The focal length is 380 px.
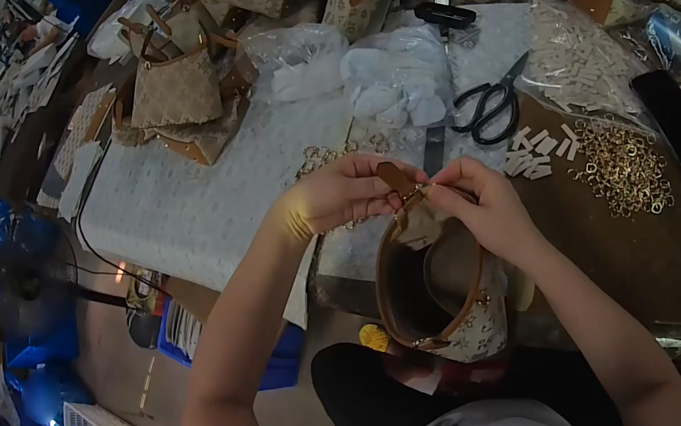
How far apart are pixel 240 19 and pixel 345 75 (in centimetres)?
38.5

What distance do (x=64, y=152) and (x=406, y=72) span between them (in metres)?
1.409

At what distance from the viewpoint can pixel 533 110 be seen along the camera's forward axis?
48.2cm

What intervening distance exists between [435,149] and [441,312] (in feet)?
0.841

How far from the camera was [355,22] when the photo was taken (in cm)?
63.3

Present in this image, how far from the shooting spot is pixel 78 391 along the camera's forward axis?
1.797 meters

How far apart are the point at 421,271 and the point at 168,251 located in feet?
1.723

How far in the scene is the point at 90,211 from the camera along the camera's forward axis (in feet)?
3.017

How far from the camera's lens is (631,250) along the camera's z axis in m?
0.366

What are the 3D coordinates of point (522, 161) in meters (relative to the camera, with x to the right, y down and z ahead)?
(0.244, -0.071, 0.466)

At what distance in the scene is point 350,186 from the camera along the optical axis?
0.368 meters

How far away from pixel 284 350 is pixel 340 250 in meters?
0.932

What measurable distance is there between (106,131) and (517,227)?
4.100 feet

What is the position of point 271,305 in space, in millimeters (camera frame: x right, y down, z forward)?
(-68, 89, 359)

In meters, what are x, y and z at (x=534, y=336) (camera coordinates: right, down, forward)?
(0.239, 0.155, 0.406)

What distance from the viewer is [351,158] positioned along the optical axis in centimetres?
39.0

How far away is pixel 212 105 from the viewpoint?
0.664 meters

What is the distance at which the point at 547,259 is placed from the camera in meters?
0.309
